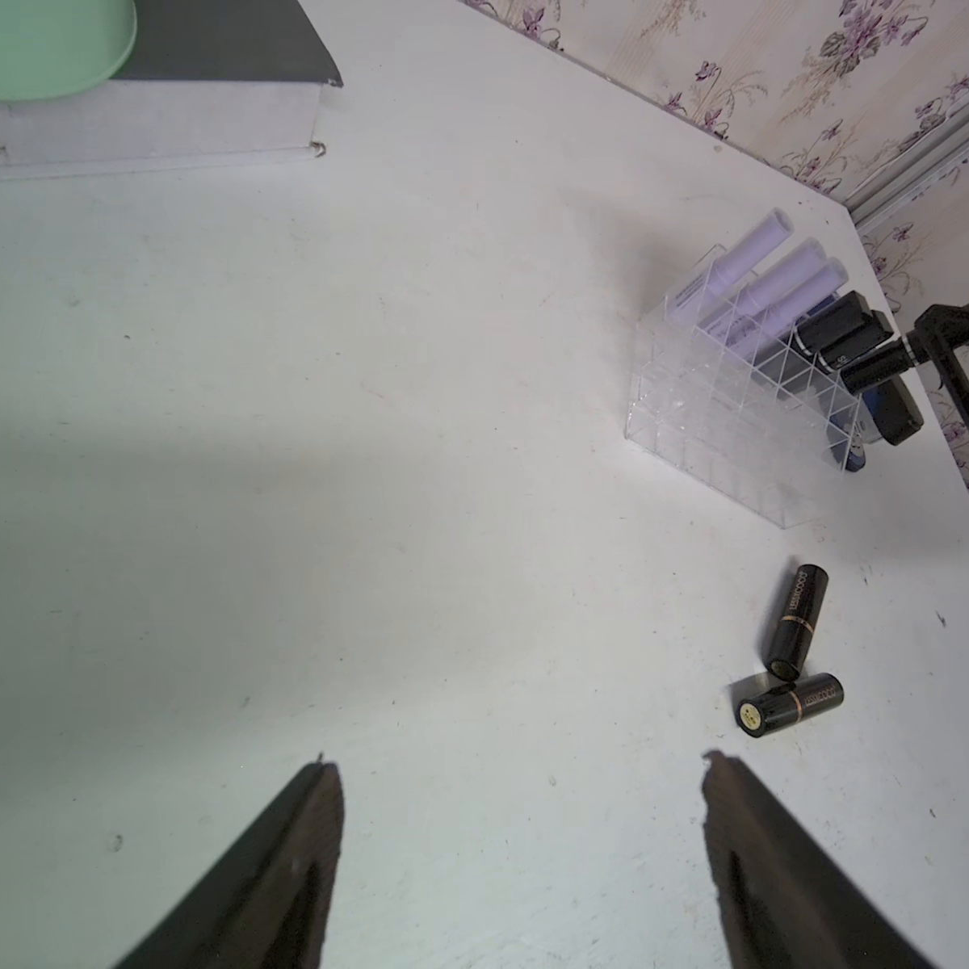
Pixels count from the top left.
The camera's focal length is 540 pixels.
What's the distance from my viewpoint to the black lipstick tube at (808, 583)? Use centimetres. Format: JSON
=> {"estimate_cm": 35.1}
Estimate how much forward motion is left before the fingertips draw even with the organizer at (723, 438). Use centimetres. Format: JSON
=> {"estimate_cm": 28.8}
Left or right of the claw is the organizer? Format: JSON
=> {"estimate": "right"}
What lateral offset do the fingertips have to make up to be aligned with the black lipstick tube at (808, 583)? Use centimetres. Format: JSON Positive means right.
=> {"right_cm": 18.2}
